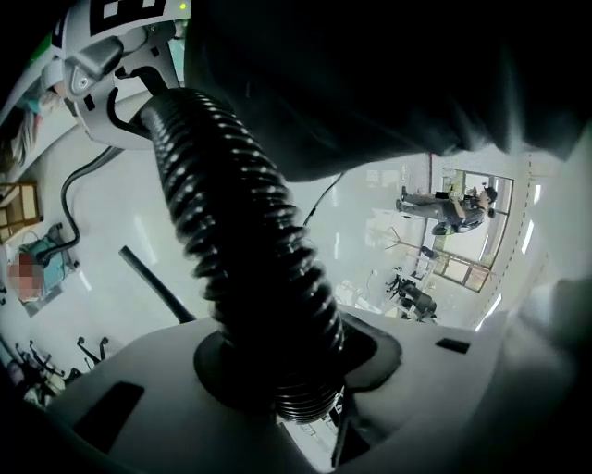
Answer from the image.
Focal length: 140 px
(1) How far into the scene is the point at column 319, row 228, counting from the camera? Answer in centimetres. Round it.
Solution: 125 centimetres.
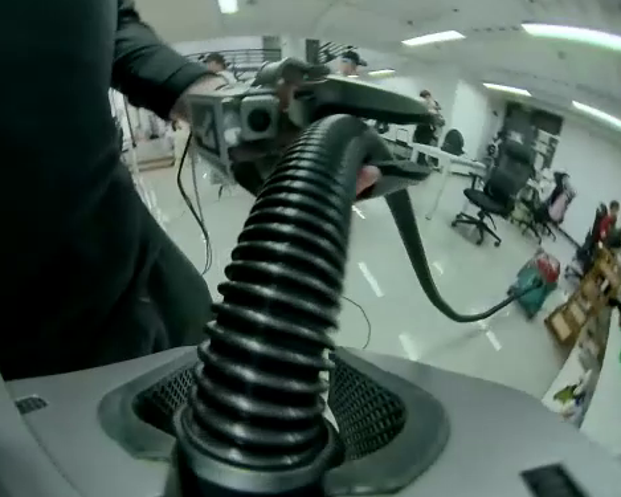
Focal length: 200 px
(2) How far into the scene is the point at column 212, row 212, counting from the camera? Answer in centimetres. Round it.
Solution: 188 centimetres.
